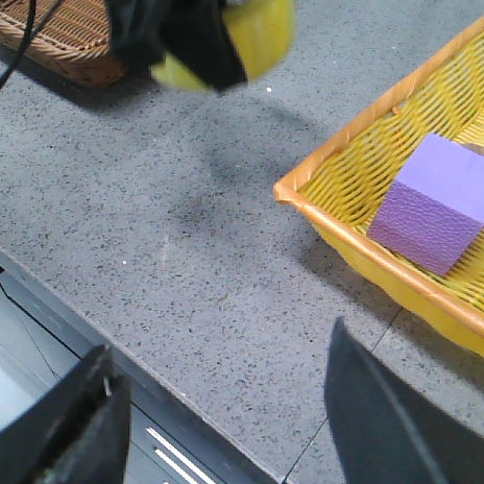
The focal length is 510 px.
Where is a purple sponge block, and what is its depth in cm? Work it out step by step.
Position in the image: (440, 200)
Edge pixels: (410, 258), (467, 149)
Apparent span = √((467 − 410)² + (258 − 149)²) = 123 px
Actual span ≈ 8.1 cm
Distance = focal length × actual span ÷ apparent span = 510 × 8.1 ÷ 123 = 33.6 cm
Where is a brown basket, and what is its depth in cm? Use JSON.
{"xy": [65, 47], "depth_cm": 43.8}
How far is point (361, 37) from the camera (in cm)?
56.9
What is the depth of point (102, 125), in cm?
47.6
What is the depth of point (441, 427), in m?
0.076
